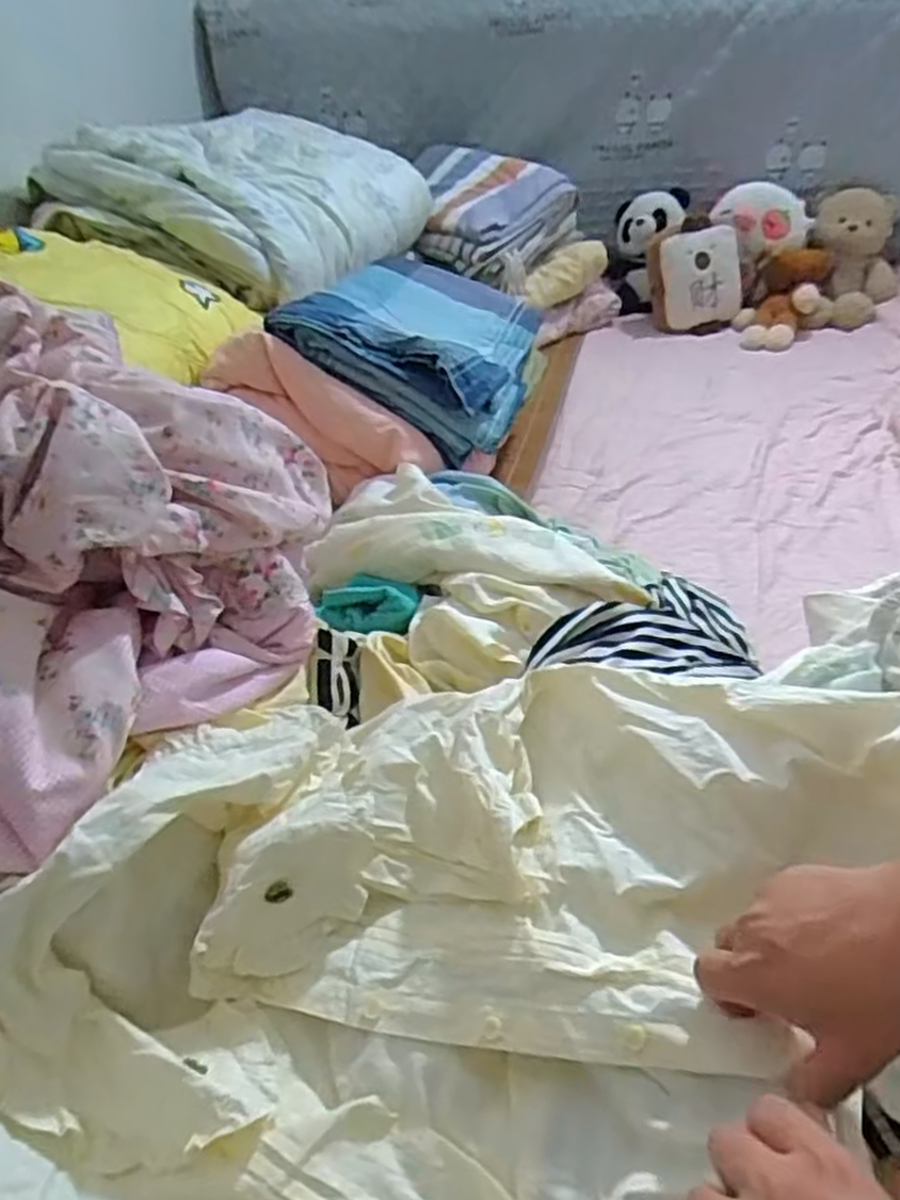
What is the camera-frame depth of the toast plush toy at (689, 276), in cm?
155.9
